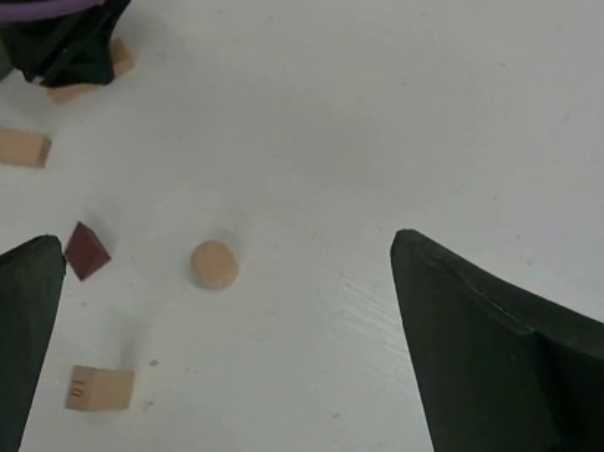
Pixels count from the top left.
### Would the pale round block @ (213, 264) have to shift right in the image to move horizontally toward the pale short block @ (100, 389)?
no

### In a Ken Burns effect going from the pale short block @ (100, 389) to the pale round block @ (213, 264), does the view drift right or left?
right

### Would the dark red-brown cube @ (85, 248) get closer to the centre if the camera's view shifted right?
no

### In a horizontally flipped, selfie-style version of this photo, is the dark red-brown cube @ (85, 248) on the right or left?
right

